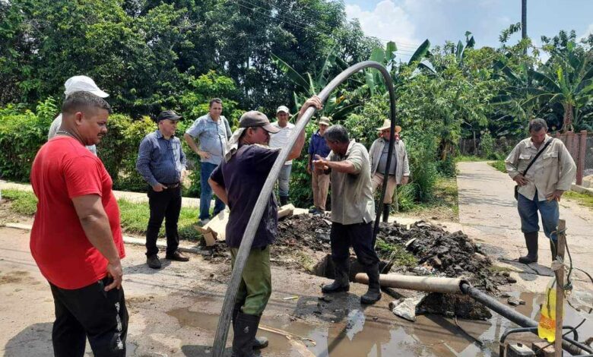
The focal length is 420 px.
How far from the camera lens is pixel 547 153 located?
19.1 feet

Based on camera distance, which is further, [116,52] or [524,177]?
[116,52]

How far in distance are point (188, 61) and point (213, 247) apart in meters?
16.9

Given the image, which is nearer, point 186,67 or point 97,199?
point 97,199

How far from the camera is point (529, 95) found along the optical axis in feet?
70.3

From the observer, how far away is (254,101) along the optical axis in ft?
66.7

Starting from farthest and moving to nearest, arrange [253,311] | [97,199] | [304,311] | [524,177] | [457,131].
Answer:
[457,131] > [524,177] > [304,311] > [253,311] > [97,199]

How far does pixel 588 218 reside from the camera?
30.0ft

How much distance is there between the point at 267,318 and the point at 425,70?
1675cm

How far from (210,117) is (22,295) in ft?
11.6

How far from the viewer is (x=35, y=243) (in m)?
2.46

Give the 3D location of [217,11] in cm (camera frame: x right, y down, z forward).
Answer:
(-381, -813, 2042)

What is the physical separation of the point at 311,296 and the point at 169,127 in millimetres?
2664

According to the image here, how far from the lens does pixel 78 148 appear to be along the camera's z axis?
234cm

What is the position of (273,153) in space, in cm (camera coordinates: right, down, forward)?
(-17, -19, 312)

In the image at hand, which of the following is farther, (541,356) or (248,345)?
(248,345)

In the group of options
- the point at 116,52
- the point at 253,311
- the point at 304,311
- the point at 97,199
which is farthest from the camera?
the point at 116,52

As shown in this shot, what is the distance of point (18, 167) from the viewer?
11.4 meters

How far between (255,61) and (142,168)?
56.8 ft

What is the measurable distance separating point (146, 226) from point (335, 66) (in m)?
12.6

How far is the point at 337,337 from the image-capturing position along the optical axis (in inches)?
154

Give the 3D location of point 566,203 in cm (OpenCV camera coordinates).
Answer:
(692, 65, 1081)

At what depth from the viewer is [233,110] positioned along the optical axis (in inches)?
641
